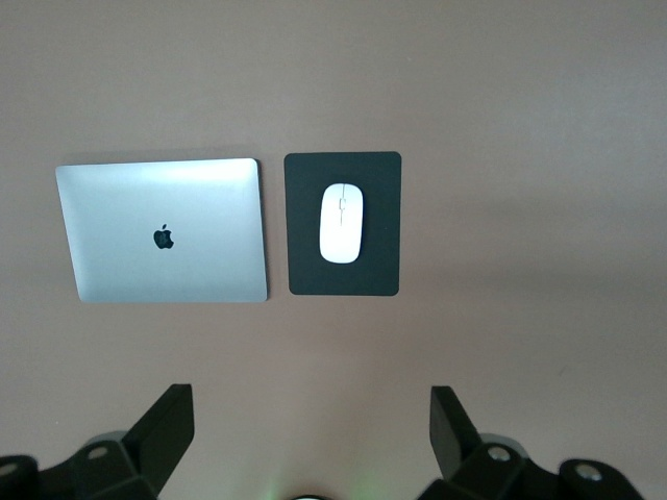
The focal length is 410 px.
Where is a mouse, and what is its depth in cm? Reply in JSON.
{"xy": [341, 218], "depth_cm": 56.3}
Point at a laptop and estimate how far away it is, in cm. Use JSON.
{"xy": [163, 231], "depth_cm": 59.9}
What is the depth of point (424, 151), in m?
0.55
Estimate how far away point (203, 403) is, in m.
0.67
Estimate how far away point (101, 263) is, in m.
0.62
